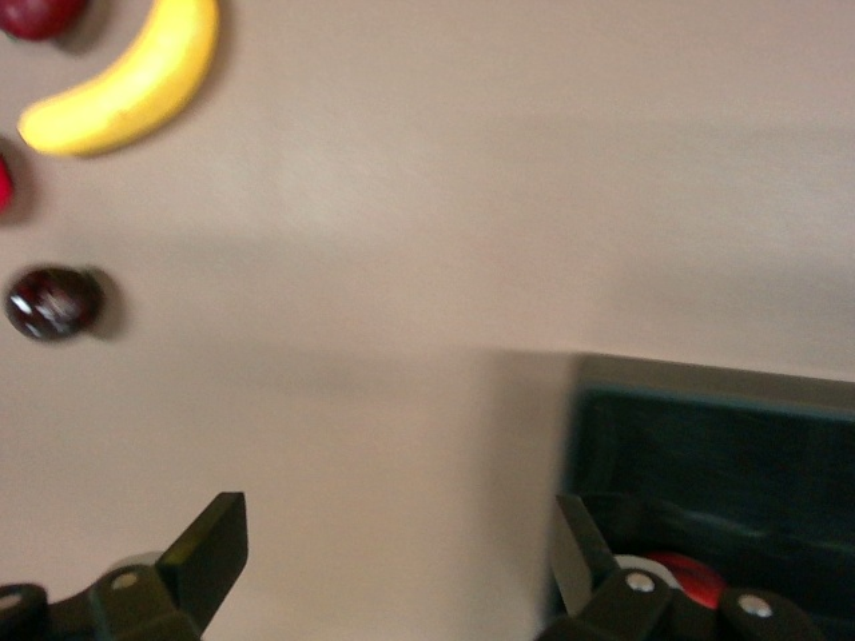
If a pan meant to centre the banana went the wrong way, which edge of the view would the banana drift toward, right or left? Left.
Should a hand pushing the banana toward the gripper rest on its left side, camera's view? Yes.
